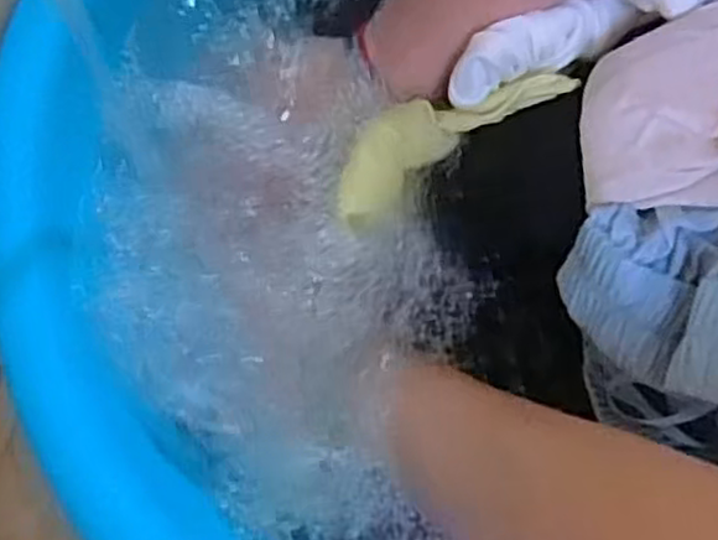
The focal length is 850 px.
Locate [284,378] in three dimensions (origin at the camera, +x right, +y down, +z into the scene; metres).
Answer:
(-0.031, 0.045, 0.359)

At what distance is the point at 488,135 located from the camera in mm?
408

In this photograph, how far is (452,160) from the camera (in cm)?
40.8

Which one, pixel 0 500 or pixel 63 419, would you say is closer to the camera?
pixel 63 419

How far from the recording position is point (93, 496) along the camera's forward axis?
1.054 ft

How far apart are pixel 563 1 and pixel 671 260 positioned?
12.7cm

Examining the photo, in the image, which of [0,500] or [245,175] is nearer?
[245,175]

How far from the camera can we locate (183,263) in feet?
1.213

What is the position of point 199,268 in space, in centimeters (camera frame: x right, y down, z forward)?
(-7.0, -0.1, 37.0)

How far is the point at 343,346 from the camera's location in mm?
362

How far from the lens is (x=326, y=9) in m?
0.421

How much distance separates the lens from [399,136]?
1.285 ft

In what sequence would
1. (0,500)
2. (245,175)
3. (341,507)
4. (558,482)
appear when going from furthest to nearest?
1. (0,500)
2. (245,175)
3. (341,507)
4. (558,482)

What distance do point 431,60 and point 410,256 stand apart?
0.309 ft

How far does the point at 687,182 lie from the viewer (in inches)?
12.58

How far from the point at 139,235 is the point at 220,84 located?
0.086m

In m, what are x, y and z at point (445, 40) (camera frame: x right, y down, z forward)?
(0.039, -0.105, 0.385)

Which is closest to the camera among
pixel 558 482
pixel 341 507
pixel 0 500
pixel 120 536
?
pixel 558 482

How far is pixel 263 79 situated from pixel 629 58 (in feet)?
0.552

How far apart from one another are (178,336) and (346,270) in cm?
7.6

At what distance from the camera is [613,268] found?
1.055 ft

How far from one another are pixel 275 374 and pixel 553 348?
12.2 centimetres
